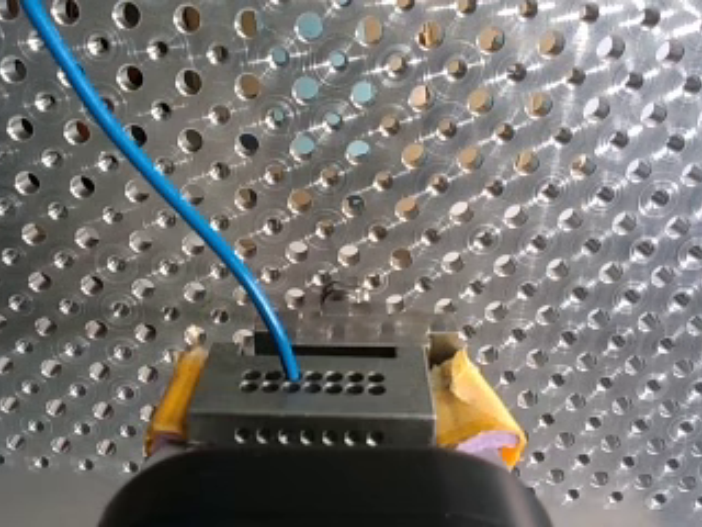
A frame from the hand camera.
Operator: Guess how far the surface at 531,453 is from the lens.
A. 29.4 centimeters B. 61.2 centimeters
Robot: A
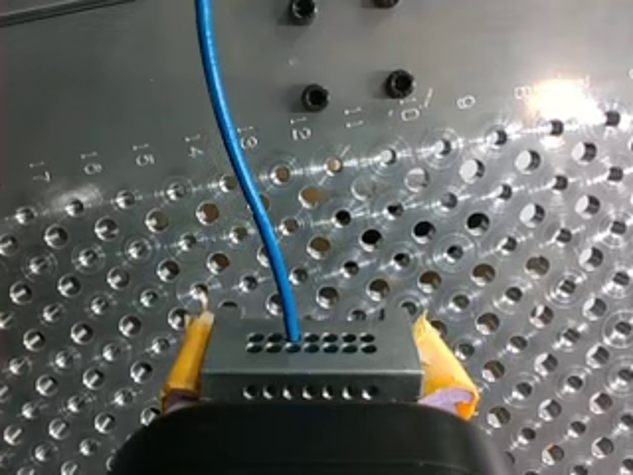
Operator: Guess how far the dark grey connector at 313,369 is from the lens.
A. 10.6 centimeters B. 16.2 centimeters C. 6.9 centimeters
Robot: A
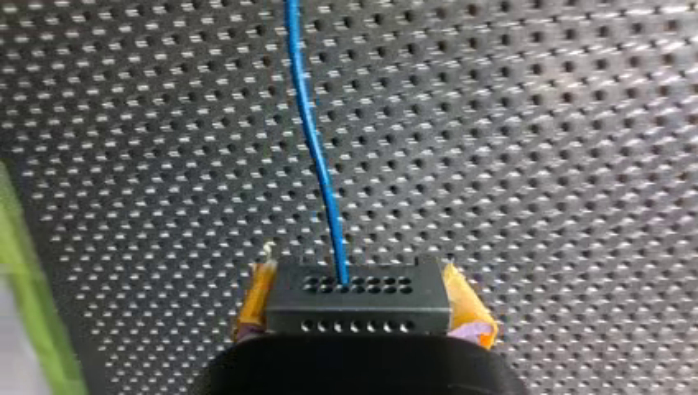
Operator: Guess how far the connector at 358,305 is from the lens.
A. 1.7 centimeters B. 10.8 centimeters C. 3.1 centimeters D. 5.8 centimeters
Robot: B
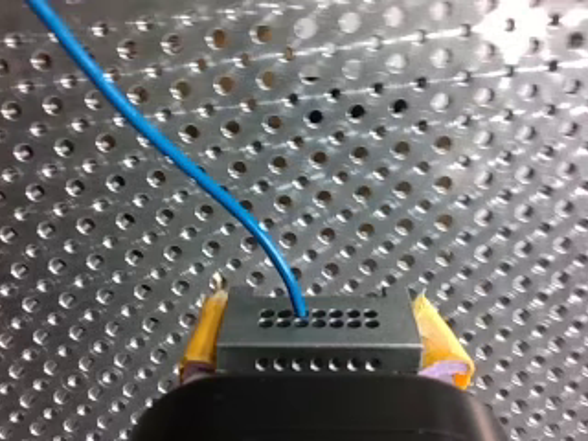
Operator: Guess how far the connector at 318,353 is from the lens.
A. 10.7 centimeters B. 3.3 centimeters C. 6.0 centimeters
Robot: A
